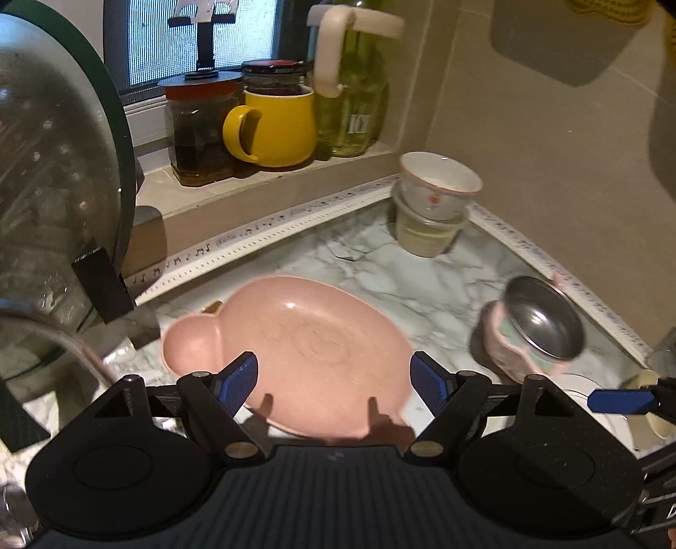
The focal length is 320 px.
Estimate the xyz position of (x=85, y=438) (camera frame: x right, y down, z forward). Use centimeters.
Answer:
(-5.9, 3.7, 5.0)

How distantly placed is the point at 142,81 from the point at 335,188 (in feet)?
0.88

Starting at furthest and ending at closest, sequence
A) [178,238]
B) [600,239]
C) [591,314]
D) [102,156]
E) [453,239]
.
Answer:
[453,239] > [591,314] > [600,239] > [178,238] > [102,156]

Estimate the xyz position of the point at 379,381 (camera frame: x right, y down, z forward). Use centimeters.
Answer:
(4.1, 9.5, 29.1)

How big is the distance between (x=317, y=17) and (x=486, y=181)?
321 millimetres

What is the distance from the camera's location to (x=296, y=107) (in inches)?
10.86

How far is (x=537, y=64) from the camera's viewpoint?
26.9 centimetres

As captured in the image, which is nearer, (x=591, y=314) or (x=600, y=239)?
(x=600, y=239)

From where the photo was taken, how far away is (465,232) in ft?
1.50

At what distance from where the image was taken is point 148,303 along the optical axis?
0.27 meters

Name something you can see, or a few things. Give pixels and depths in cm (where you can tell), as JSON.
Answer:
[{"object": "white flowered bowl", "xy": [439, 181]}, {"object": "pitcher", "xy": [355, 80], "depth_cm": 30.7}, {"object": "plastic container", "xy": [427, 232], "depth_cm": 41.4}, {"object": "steel bowl", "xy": [545, 317], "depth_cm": 33.7}, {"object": "yellow mug", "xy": [275, 126], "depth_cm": 28.1}, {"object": "metal colander", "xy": [46, 178]}]

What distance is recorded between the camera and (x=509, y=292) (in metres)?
0.32

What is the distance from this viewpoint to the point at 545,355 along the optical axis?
254 mm

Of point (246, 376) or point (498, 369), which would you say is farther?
point (498, 369)

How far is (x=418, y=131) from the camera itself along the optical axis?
0.42 meters

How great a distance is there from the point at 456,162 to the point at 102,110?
1.391 feet

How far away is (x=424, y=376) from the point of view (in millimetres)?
121

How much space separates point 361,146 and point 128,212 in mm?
280
